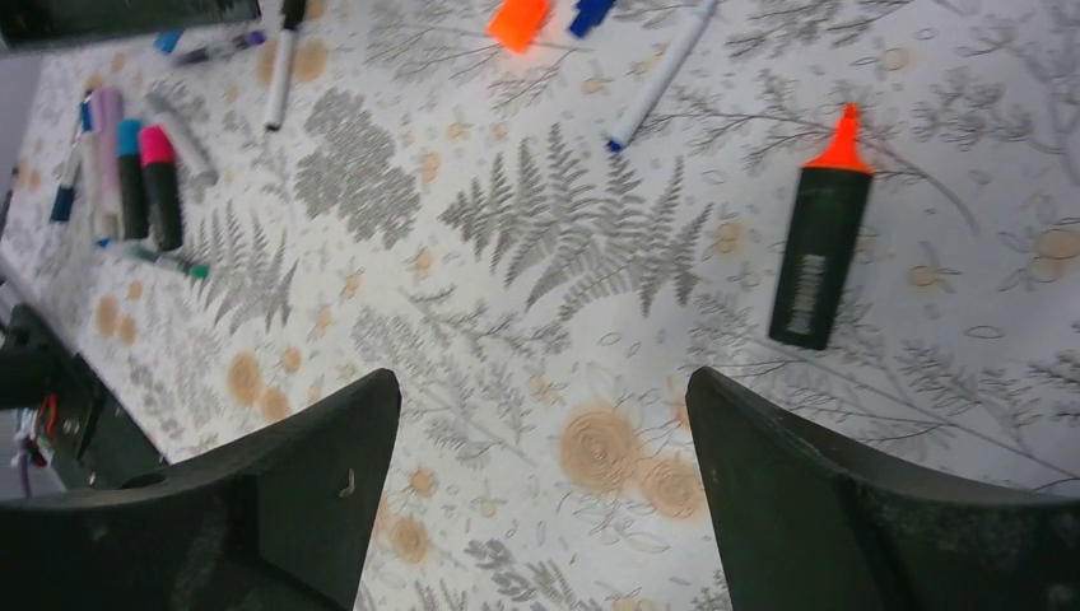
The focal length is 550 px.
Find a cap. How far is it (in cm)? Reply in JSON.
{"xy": [156, 147], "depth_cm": 45.9}
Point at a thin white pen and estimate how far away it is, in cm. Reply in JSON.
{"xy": [680, 47], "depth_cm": 26.5}
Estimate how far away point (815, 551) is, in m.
0.080
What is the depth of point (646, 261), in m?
0.271
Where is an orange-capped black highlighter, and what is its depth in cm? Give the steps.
Position in the image: (834, 181)
Edges: (797, 345), (853, 105)
Span in the image = sqrt((853 - 797)^2 + (345 - 105)^2) = 246 px
Real span: about 9.9 cm
Distance from the camera = focal length * real span / span in the image = 550 * 9.9 / 246 = 22.1 cm
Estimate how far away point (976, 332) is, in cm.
20.9
